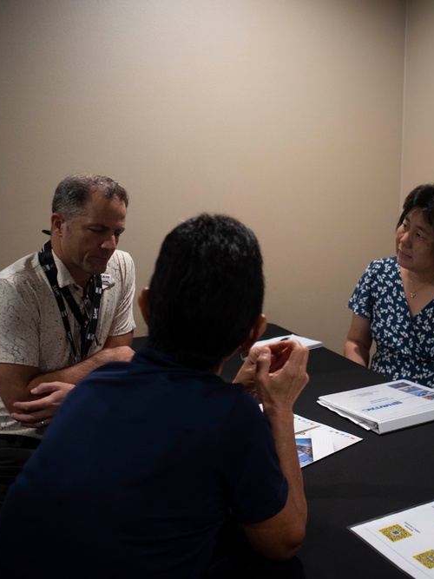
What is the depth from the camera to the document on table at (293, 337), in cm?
238.1
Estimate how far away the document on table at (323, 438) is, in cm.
141.2
